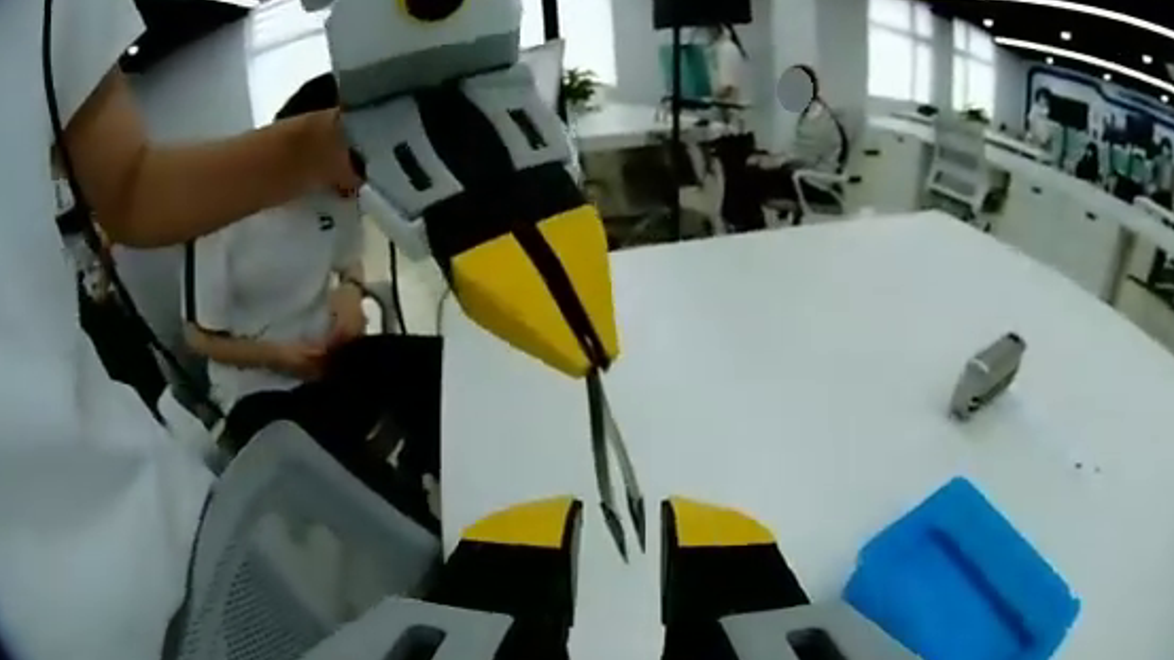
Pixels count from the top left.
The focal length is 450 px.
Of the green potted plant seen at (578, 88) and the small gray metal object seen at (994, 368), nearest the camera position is the small gray metal object.
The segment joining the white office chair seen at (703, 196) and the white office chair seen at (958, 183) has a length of 65.2 inches.
